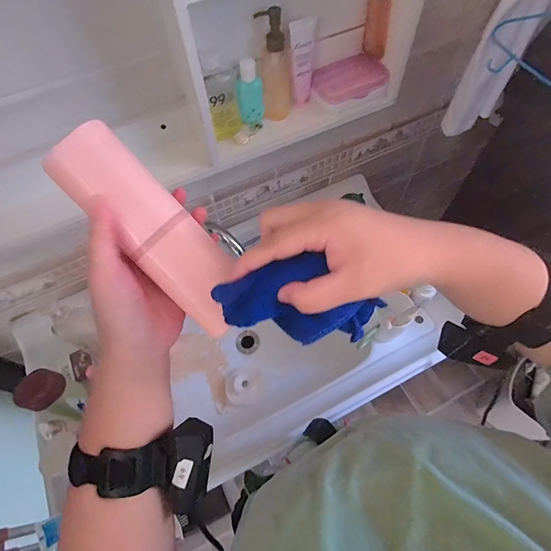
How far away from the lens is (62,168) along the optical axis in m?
0.289

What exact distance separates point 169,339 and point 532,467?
0.976ft

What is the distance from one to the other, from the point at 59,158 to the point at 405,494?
0.370 m

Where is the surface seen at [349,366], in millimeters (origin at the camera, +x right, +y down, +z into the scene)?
(168, 206, 818)

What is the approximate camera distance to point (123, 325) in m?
0.289

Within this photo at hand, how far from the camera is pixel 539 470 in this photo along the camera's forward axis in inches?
10.08

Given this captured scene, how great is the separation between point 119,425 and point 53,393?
0.402 metres

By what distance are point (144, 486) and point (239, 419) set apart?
1.833ft

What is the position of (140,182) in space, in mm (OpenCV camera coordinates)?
(-114, -78, 304)

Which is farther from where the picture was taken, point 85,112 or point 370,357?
point 370,357

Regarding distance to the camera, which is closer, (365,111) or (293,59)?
(293,59)

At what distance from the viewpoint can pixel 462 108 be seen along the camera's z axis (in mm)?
642

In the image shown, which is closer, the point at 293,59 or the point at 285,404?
the point at 293,59

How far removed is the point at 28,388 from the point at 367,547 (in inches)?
22.11

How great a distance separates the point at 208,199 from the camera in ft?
2.528

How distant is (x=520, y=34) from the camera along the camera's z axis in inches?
20.10

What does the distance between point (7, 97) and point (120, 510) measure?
503 millimetres

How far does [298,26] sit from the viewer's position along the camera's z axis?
0.522 metres

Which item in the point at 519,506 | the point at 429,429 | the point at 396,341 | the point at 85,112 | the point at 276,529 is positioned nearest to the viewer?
the point at 519,506

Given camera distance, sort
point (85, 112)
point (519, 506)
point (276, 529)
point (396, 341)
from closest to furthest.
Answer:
point (519, 506) < point (276, 529) < point (85, 112) < point (396, 341)

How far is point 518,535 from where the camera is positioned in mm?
218

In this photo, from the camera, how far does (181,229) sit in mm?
315

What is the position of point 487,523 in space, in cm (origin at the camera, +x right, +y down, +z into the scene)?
(13.6, 15.9, 23.1)
